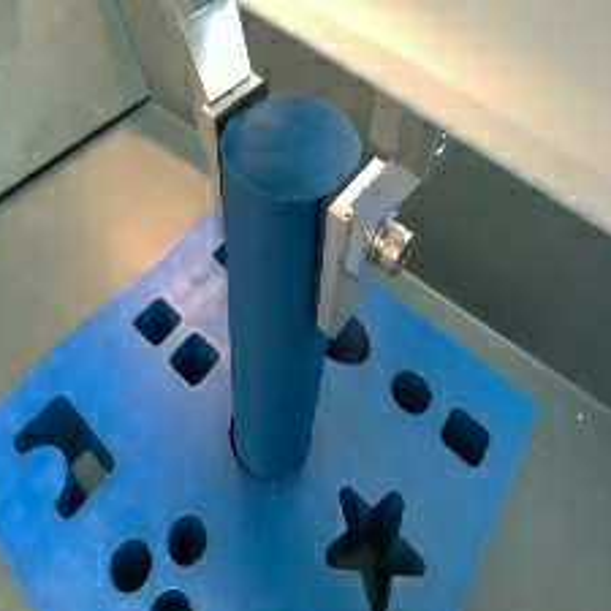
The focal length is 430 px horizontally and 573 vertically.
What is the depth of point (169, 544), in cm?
19.8
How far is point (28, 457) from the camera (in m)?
0.21
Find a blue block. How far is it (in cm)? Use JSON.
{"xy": [109, 484], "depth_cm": 20.7}
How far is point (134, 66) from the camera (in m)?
0.46
